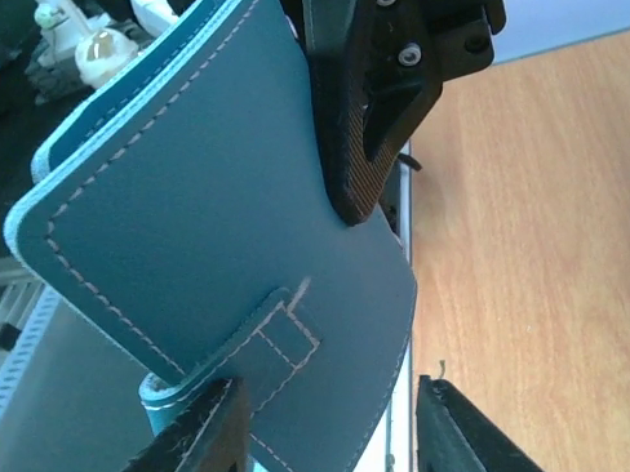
Q1. Not the pixel distance, the real one: how far is the closure strap @ (287,334) from the surface at (163,297)?
A1. 2.8 centimetres

Q2. Say which is nearer to the lens: the surface at (158,29) or the closure strap @ (287,334).
A2. the closure strap @ (287,334)

Q3. Identify whichever of the surface at (409,107) and the surface at (520,101) lies farther from the camera.
A3. the surface at (520,101)

Q4. The surface at (402,71) is how far from the camera?
A4. 15.4 centimetres

Q5. Could you estimate how far the surface at (222,433) is from the camera?
A5. 7.6 centimetres

Q6. Which one is more in the foreground, the surface at (163,297) or the surface at (542,90)?
A6. the surface at (163,297)

